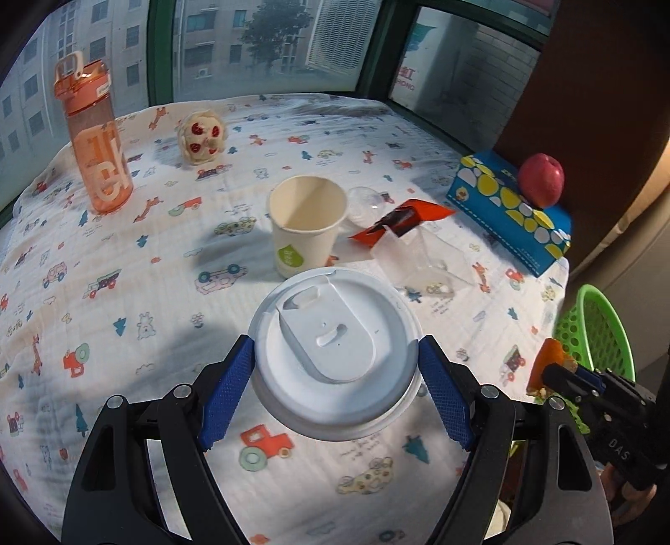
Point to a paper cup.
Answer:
[306, 226]

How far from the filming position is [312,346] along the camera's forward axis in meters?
0.111

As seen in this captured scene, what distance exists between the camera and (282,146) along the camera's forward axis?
410 mm

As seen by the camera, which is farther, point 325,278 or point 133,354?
point 133,354

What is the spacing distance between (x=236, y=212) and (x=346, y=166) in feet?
0.673

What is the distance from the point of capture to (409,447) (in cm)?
17.2

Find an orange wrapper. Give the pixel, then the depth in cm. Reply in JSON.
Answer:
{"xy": [402, 222], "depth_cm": 24.3}

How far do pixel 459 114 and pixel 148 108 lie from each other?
1.184m

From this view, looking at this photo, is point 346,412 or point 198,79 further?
point 198,79

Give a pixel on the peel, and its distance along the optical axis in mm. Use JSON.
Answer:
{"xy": [550, 358], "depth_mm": 136}

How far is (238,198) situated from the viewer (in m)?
0.308

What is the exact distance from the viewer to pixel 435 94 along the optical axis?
2.690 feet

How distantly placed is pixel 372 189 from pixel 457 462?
36.5 cm

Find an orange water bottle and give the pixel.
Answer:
(94,138)

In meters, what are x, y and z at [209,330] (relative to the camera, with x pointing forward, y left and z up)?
(0.204, 0.113, -0.052)

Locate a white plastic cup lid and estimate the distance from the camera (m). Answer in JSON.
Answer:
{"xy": [335, 352], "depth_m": 0.111}

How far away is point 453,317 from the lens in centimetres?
26.3

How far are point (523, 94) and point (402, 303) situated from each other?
1.716 ft

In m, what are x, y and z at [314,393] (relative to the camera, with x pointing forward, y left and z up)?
(0.103, 0.010, -0.053)

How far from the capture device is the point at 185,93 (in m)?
0.393

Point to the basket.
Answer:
[595, 318]

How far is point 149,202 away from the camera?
276mm

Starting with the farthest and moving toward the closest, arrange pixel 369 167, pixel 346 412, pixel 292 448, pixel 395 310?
pixel 369 167
pixel 292 448
pixel 395 310
pixel 346 412
